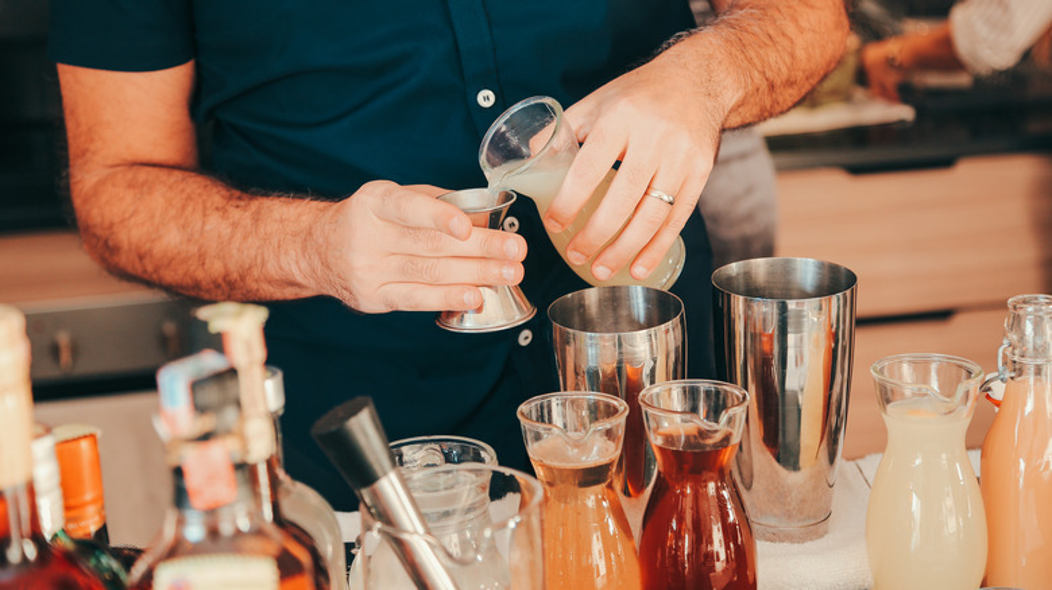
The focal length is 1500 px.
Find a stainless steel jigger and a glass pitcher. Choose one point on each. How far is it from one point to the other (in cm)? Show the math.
Stainless steel jigger: at (497, 295), depth ~ 88.4 cm
Glass pitcher: at (541, 175), depth ~ 88.2 cm
Difference in the image plane ~ 7.5 cm
Depth difference = 88.4 - 88.2 = 0.2 cm
Total distance = sqrt(difference in the image plane**2 + depth difference**2) = sqrt(7.5**2 + 0.2**2) = 7.5 cm
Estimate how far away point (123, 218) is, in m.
1.092
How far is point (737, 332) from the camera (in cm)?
84.2
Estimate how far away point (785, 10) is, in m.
1.116
